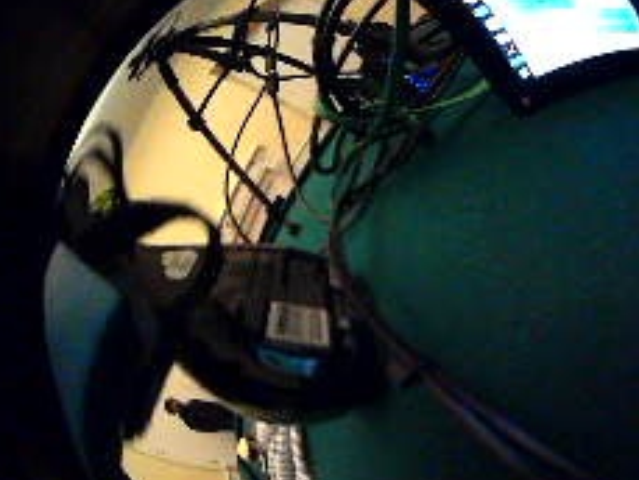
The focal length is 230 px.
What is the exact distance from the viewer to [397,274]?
139 mm

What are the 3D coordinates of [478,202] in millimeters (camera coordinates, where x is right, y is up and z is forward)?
(79, 23, 97)

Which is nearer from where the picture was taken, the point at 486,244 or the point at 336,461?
the point at 486,244

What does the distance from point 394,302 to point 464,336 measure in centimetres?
5.6

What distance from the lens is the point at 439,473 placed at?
52 mm

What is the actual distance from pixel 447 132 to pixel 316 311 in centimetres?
15.9

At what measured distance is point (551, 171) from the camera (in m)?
0.061

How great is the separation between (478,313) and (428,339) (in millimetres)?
31

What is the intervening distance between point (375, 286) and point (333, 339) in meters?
0.058

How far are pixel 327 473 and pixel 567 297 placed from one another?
0.719 feet

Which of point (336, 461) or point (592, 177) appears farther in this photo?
point (336, 461)

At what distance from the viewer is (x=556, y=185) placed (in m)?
0.057

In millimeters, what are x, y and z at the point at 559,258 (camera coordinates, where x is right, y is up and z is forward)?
(83, -3, 49)

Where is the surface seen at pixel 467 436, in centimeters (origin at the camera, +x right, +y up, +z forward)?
(5.0, -7.6, 5.1)

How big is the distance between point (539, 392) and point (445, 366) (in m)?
0.046

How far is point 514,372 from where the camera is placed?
4.9 centimetres

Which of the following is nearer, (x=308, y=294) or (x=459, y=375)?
(x=459, y=375)

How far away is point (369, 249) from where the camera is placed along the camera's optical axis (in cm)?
18.7

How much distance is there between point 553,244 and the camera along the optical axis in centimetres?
5.3

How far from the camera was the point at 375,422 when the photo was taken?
0.104 meters

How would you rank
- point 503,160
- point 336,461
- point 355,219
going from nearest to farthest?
point 503,160 < point 336,461 < point 355,219

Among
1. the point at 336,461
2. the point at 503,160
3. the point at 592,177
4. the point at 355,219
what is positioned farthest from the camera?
the point at 355,219

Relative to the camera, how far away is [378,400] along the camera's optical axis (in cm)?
10.9
